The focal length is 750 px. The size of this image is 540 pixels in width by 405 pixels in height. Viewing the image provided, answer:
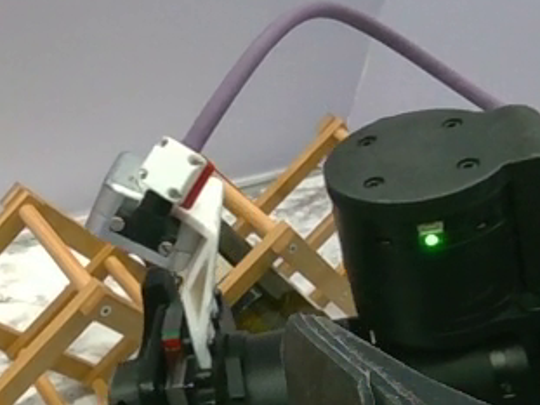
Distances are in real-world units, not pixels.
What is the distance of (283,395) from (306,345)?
0.14 meters

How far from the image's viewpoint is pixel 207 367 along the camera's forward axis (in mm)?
267

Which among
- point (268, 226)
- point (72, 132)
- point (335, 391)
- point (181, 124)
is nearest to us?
point (335, 391)

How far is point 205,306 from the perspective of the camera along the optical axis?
27.9 cm

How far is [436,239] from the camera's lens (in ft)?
0.78

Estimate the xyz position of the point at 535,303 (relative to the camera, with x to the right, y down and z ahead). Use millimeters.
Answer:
(81, 32, 258)

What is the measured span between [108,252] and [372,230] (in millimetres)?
382

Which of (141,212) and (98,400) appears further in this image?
(98,400)

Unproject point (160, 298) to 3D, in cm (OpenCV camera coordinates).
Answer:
(-4.7, 4.0, 31.5)

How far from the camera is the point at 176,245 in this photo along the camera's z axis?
10.51 inches

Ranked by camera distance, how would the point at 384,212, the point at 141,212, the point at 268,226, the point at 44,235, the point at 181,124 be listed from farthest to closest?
the point at 181,124, the point at 268,226, the point at 44,235, the point at 141,212, the point at 384,212

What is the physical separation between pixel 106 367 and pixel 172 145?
0.44m

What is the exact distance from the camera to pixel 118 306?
45.3 centimetres

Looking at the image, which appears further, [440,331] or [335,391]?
[440,331]

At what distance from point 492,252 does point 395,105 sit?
2.786 ft

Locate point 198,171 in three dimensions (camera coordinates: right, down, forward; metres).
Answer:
(-0.027, -0.011, 0.276)

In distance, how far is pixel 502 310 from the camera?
256mm

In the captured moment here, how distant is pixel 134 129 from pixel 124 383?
666 mm

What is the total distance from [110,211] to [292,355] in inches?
5.00

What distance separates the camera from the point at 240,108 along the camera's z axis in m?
0.98

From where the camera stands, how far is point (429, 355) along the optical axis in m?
0.26

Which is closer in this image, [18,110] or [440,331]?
[440,331]

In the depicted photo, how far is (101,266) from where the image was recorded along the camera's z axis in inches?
23.12
